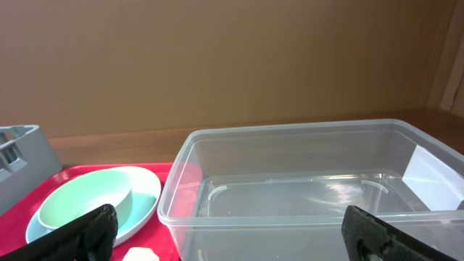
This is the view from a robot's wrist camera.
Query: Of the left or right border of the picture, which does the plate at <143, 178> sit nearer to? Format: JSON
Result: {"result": "left"}
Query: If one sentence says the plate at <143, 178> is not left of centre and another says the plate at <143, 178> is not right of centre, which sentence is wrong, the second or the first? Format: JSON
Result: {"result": "the first"}
